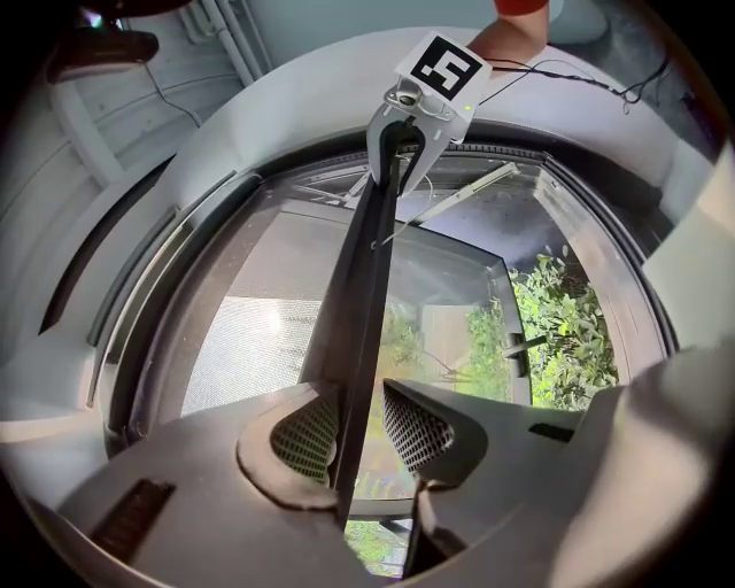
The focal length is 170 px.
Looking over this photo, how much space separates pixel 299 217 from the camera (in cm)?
48.3

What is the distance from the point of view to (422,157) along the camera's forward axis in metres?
0.174

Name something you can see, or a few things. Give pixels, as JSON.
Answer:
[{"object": "mesh", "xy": [247, 345]}]

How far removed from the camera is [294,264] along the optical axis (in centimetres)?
40.1

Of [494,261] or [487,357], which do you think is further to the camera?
[494,261]

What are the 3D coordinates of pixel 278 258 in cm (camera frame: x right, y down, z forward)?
(-21.2, -8.8, 39.8)

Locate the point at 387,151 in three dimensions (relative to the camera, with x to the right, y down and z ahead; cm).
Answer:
(3.1, -19.0, 18.9)

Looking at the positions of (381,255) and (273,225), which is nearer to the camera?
(381,255)

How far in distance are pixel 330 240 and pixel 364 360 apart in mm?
414

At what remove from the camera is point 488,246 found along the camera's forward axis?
1.846 feet

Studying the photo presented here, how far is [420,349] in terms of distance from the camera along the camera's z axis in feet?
1.211

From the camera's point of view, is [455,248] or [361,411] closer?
[361,411]

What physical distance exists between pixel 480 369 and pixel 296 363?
1.393ft

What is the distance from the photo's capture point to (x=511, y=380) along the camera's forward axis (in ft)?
1.134

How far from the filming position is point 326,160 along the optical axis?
34.8 centimetres

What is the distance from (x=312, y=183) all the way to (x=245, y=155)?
0.257 m

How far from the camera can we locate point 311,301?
1.197ft

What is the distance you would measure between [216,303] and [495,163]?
2.265 ft
